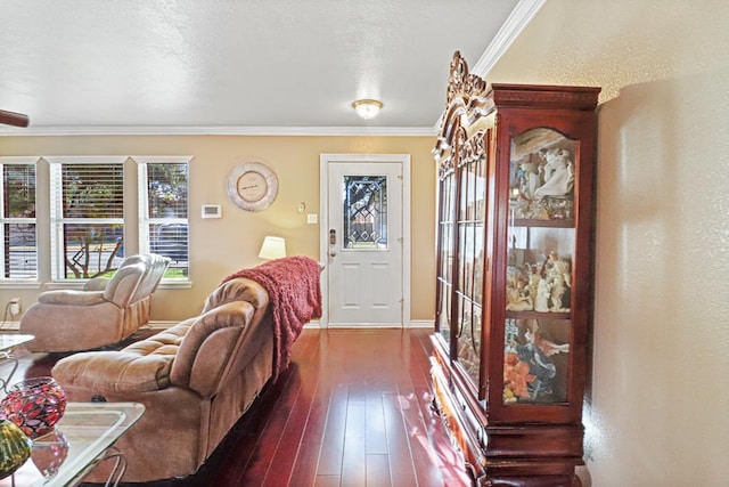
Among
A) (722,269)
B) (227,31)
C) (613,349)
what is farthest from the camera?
(227,31)

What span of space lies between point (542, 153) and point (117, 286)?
4.00 m

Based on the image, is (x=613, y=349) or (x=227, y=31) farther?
(x=227, y=31)

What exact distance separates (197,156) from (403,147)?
248 centimetres

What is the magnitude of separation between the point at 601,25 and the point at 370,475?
7.28 feet

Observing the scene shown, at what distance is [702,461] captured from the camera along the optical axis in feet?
3.54

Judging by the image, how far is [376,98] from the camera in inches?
148

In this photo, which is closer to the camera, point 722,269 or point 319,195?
point 722,269

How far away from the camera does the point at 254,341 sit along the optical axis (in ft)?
7.67

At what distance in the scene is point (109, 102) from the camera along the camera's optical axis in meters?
3.94

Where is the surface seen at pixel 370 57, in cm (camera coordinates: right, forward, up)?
(4, 287, 129)

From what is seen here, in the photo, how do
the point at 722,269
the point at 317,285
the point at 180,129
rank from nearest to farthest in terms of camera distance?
the point at 722,269
the point at 317,285
the point at 180,129

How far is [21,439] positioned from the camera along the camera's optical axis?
1.07 m

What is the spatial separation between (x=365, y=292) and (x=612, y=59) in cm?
386

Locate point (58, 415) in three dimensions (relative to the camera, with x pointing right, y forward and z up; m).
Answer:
(-1.00, 1.34, -0.56)

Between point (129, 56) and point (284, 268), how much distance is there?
1.85 metres

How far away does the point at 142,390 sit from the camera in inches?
74.8

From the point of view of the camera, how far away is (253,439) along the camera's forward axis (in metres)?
2.41

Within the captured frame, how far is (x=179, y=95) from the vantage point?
12.2 ft

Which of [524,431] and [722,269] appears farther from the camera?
[524,431]

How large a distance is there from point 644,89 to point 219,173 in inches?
177

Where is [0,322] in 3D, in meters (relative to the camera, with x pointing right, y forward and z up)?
(-4.42, 5.00, -0.95)

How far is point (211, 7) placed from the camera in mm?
2254
